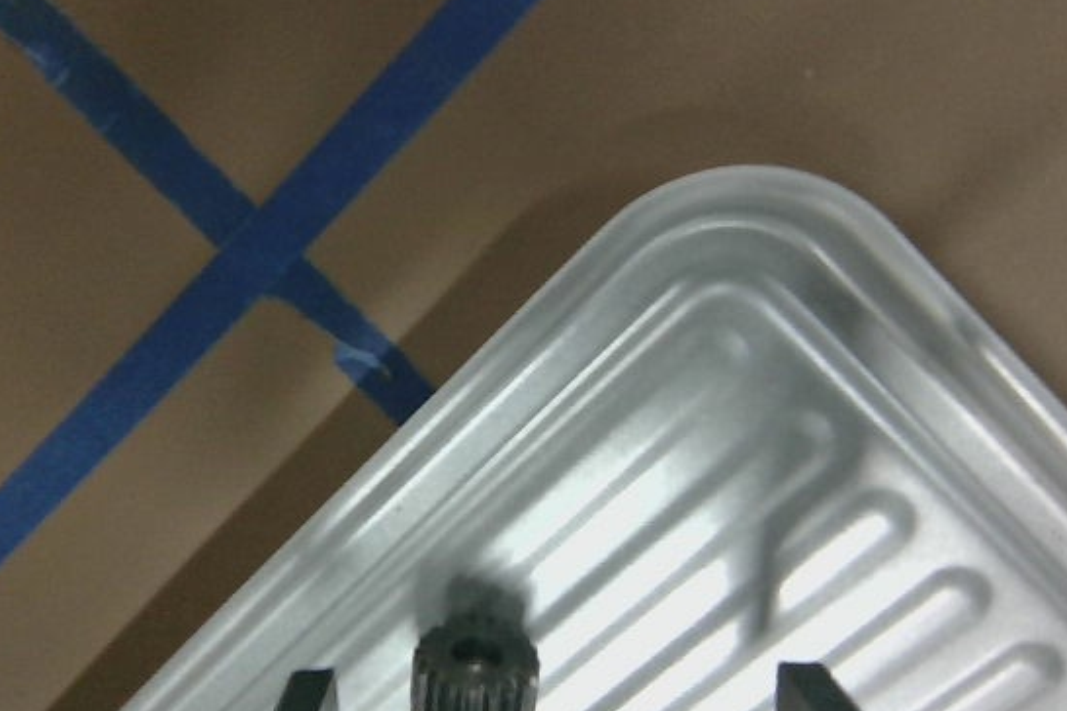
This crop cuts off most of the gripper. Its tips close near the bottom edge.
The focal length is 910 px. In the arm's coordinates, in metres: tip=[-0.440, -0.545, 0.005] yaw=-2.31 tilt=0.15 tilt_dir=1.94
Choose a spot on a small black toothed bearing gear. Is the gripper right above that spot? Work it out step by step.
Small black toothed bearing gear: at (475, 663)
Where the gripper would land: (553, 683)
Error right in the picture ≈ -0.013 m
Error up in the picture ≈ 0.010 m
Picture right, in the arm's axes = (cos(yaw), sin(yaw)) = (cos(-2.31), sin(-2.31)) = (-0.674, -0.739)
Picture up, in the arm's axes = (-sin(yaw), cos(yaw)) = (0.739, -0.674)
Move = error right × picture right + error up × picture up = -0.013 × (-0.674, -0.739) + 0.010 × (0.739, -0.674) = (0.016, 0.003) m
New position = tip + move = (-0.440, -0.545) + (0.016, 0.003) = (-0.424, -0.542) m
Distance to move = √(0.016² + 0.003²) = 0.016 m
Lined up (within 0.02 m)? 0.016 < 0.02, so yes
